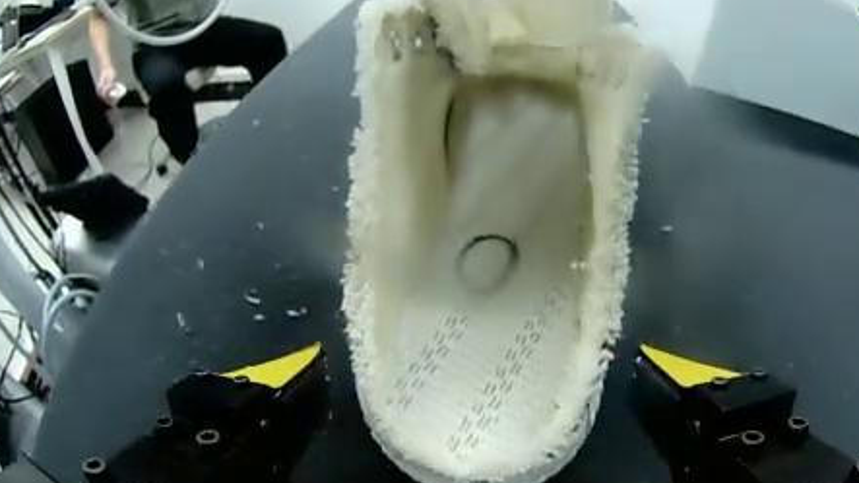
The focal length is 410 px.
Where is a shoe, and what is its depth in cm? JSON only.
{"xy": [487, 257], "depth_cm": 15.9}
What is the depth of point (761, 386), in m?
0.067
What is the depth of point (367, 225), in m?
0.112
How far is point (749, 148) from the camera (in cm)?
27.9
